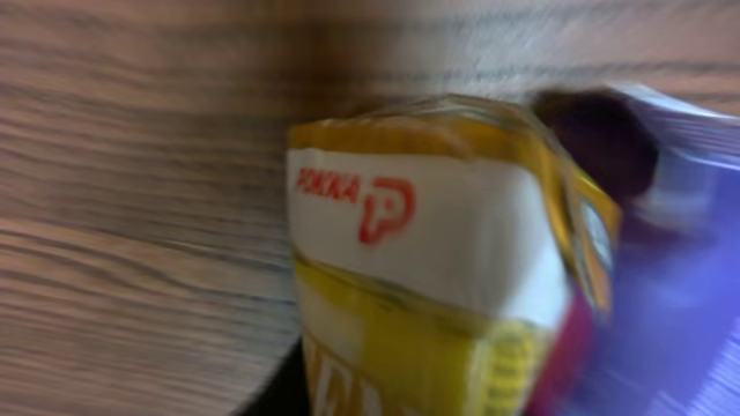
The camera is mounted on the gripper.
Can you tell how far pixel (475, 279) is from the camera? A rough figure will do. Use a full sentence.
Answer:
From the viewpoint of this photo, pixel (475, 279) is 2 in away.
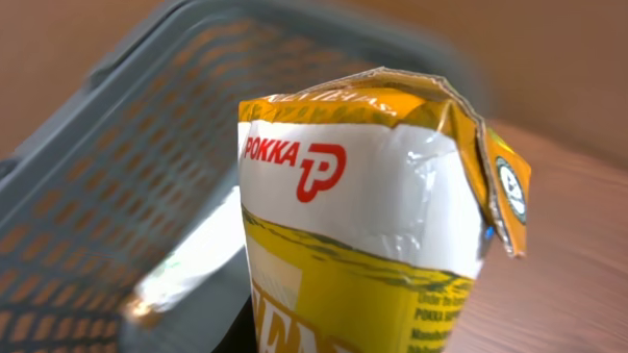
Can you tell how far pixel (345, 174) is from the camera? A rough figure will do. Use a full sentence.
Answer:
From the viewpoint of this photo, pixel (345, 174) is 3 in away.
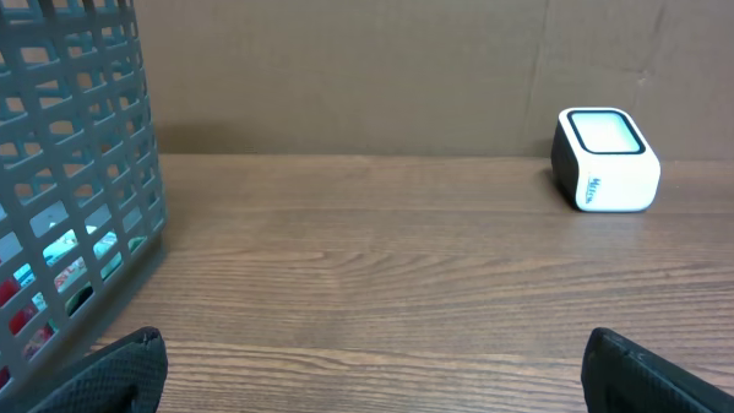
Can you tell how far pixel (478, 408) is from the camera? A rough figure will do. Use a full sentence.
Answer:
From the viewpoint of this photo, pixel (478, 408) is 10 in away.
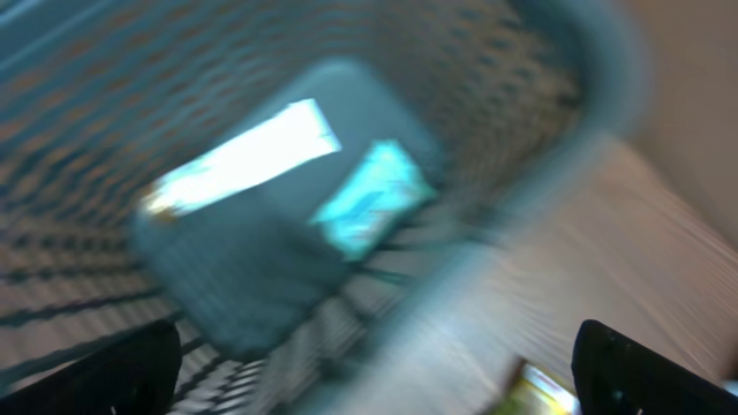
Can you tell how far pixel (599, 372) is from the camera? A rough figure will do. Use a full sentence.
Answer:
From the viewpoint of this photo, pixel (599, 372) is 3 in away.
